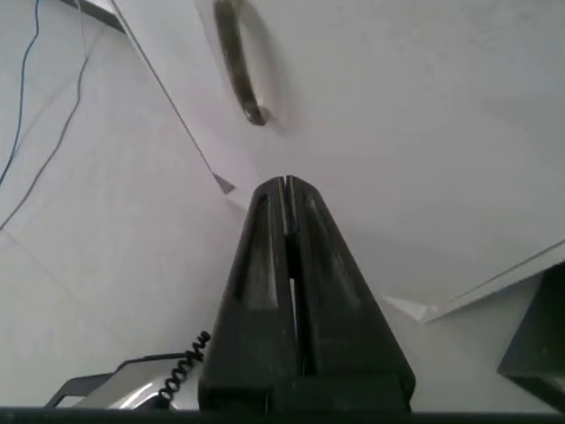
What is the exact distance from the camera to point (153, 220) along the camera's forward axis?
3.328ft

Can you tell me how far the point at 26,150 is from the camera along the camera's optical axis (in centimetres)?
119.7

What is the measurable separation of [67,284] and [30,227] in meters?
0.241

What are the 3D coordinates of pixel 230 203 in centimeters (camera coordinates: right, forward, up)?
(-13.7, 99.1, 2.3)

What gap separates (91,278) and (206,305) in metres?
0.337

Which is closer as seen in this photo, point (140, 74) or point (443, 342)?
point (443, 342)

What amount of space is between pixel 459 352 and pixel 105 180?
0.995 metres

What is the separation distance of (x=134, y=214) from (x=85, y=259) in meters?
0.178

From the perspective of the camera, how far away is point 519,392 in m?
0.730

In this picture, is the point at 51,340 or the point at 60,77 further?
the point at 60,77

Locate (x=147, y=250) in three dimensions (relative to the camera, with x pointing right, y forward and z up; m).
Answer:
(-0.352, 0.982, -0.100)

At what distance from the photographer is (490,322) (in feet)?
2.518

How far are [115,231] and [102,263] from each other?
91mm

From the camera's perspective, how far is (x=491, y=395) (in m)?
0.737

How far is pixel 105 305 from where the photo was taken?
950 millimetres

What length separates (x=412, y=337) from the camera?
31.44 inches

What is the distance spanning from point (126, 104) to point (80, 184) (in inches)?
11.57

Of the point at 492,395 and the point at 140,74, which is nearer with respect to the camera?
the point at 492,395

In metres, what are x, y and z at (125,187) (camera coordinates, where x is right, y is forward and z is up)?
(-0.451, 1.076, 0.069)

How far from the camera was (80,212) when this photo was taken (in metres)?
1.072

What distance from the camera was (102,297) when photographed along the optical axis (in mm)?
960
